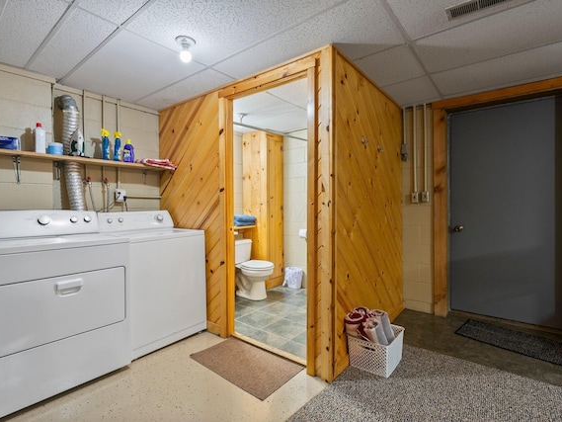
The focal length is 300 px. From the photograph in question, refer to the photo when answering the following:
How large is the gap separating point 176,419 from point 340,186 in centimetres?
166

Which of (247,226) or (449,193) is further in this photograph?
(247,226)

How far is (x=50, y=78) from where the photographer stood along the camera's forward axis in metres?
2.36

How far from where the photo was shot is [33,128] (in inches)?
90.2

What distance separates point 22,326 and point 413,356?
255 cm

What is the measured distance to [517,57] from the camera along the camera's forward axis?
7.15ft

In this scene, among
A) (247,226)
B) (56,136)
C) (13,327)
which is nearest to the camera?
(13,327)

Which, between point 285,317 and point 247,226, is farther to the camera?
point 247,226

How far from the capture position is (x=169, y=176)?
3.10 meters

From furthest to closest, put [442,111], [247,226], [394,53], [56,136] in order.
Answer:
[247,226] → [442,111] → [56,136] → [394,53]

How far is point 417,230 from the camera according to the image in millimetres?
3226

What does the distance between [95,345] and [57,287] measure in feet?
1.51

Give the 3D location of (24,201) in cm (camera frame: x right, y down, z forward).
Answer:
(-195, -7, 226)

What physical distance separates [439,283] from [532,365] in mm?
992

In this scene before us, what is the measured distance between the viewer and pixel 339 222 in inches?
80.4

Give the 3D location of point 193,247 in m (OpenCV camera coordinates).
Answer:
(-0.77, 0.32, 2.64)

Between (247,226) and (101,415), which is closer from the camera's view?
(101,415)

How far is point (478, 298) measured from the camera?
3036 mm

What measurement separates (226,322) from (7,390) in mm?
1419

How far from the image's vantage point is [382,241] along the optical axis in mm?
2809

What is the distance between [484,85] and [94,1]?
295cm

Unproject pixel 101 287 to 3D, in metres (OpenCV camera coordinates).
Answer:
(-1.17, 0.49, 1.94)

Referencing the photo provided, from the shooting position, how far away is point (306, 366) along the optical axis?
2085 mm
